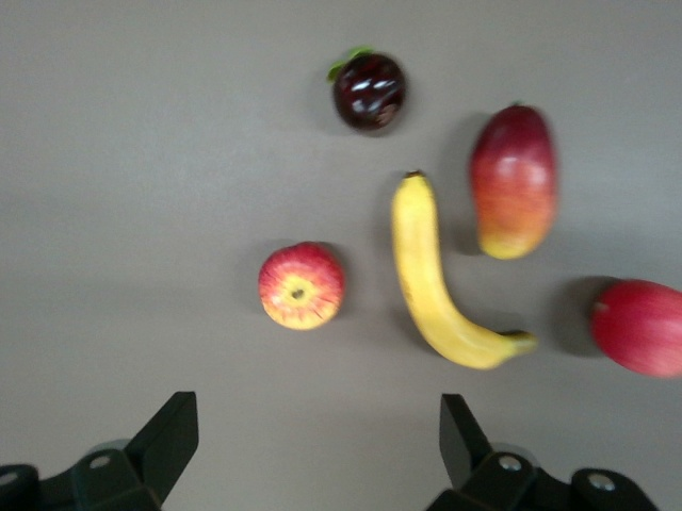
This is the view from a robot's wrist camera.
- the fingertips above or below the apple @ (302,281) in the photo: below
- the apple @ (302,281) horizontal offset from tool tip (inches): 1 left
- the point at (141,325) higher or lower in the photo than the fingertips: higher
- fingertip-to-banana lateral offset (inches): 4 right
